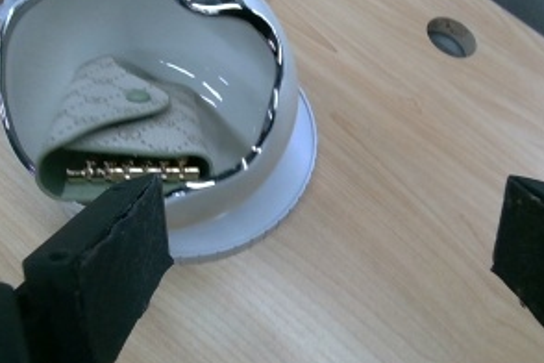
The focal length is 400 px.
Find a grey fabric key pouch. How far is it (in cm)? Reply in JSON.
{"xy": [124, 136], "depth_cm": 15.6}
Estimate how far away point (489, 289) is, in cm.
26.3
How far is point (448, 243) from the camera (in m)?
0.271
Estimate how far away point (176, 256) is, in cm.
21.6
